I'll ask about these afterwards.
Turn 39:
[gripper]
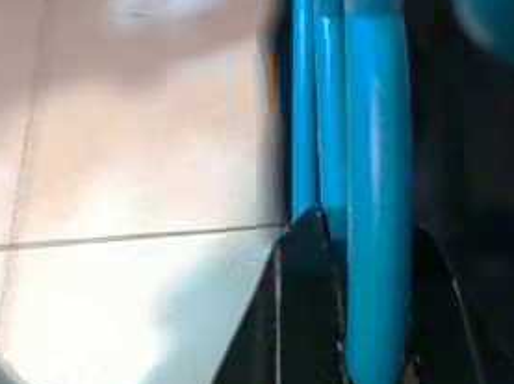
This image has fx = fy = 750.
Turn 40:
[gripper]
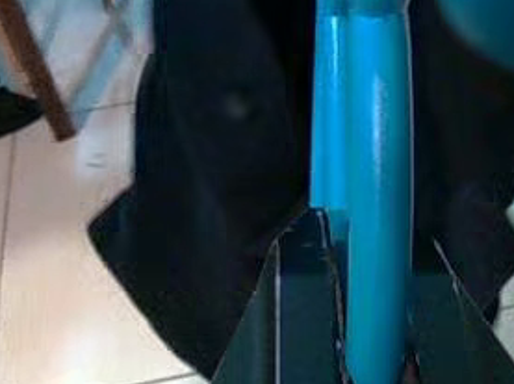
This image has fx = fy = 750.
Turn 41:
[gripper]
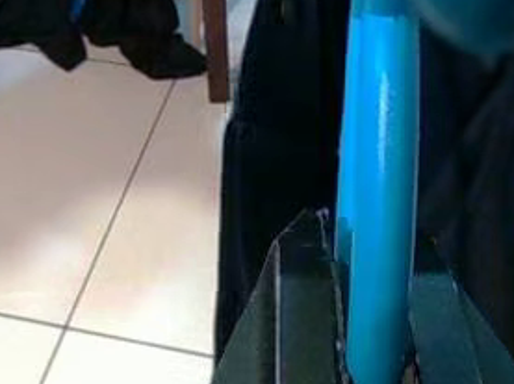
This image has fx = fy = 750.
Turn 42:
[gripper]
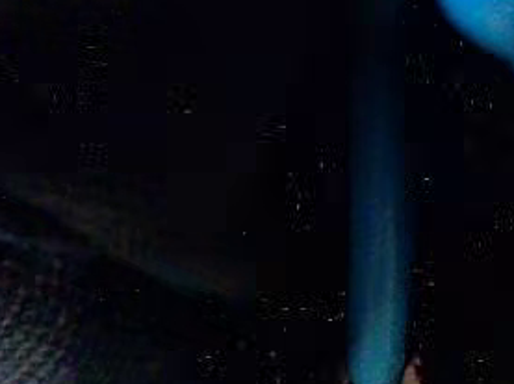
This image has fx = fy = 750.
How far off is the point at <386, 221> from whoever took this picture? Maybe 66 millimeters.
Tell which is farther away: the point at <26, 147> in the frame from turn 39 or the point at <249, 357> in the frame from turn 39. The more distant is the point at <26, 147> in the frame from turn 39.
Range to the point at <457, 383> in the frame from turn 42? 69 millimeters from the camera.
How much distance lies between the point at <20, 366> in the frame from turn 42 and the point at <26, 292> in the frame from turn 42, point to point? My estimate is 7 millimeters.
